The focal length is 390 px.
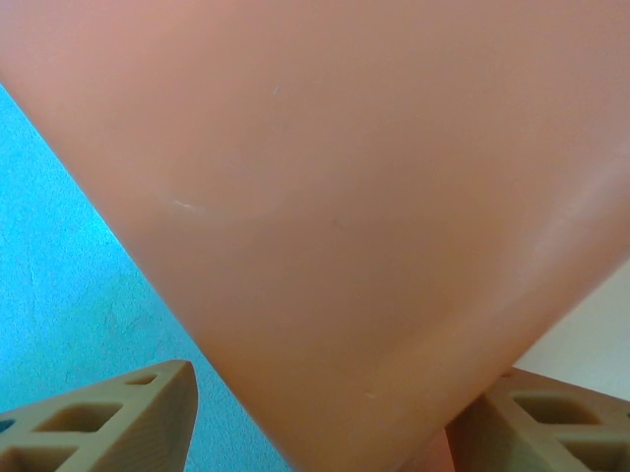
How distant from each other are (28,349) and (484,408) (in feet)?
0.699

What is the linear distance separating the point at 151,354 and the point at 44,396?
6.9 centimetres

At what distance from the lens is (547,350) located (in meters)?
0.111

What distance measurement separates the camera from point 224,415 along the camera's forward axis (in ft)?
0.480

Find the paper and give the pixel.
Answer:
(335,197)

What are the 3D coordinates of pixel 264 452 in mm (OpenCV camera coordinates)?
(-17, 80, 138)

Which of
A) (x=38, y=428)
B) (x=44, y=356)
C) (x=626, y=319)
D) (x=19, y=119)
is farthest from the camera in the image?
(x=19, y=119)

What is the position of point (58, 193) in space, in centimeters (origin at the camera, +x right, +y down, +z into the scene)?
(-13.0, -2.1, 19.6)

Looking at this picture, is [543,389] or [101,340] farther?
[101,340]

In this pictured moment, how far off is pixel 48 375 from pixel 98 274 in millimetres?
56

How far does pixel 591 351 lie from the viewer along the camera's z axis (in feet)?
0.349

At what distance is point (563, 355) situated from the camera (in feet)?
0.357

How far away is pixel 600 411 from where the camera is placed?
2.51 inches

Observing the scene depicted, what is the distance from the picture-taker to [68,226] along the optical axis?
0.191 m

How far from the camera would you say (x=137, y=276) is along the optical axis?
0.171 metres

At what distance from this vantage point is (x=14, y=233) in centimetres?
20.5

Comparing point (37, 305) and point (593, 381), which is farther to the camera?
point (37, 305)

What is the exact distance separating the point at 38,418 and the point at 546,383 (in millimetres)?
93
